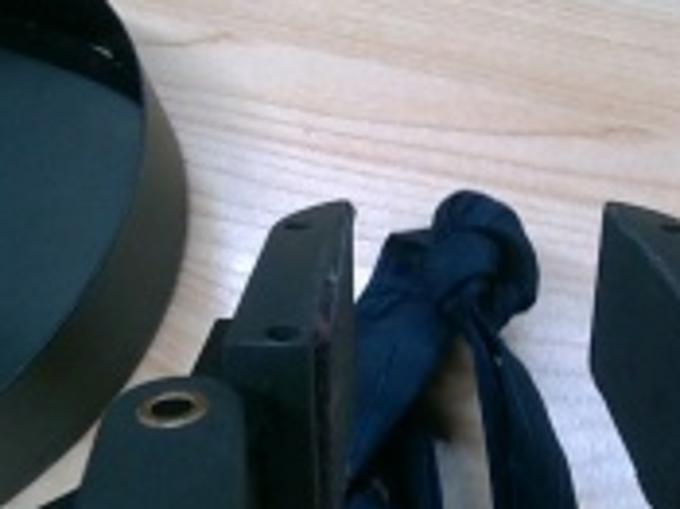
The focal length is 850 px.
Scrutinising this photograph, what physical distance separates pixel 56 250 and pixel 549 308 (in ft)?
0.371

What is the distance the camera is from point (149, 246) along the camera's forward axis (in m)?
0.177

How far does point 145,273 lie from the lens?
176mm

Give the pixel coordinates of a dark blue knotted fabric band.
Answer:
[452,336]

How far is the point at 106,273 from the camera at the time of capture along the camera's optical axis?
0.530 feet

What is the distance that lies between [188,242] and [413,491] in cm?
8.5

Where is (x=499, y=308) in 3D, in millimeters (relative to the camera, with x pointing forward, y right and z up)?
(153, 29, -10)

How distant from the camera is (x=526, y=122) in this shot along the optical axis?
20.4cm

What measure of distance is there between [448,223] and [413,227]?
0.140 feet

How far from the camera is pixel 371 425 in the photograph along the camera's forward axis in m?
0.142

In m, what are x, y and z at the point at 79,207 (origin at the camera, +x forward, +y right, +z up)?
(0.207, -0.062, 0.011)

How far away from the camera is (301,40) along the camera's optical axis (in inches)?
9.01

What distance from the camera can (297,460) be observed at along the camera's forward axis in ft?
0.252

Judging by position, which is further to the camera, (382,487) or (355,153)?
(355,153)

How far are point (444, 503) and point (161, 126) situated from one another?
0.101 metres

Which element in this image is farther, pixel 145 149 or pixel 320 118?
pixel 320 118

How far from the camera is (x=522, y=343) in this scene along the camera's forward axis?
0.571ft

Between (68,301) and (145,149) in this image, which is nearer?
(145,149)
